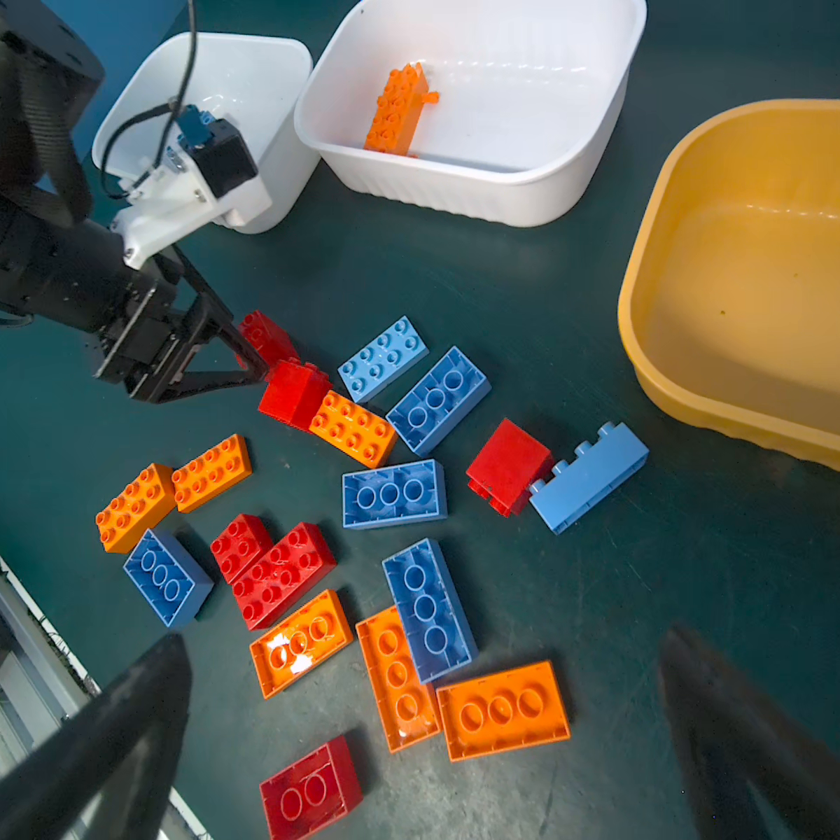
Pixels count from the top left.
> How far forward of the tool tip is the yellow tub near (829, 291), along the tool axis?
205 millimetres
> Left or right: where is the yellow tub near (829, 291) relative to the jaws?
right
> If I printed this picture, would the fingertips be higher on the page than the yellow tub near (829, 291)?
no
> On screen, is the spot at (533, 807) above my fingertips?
no
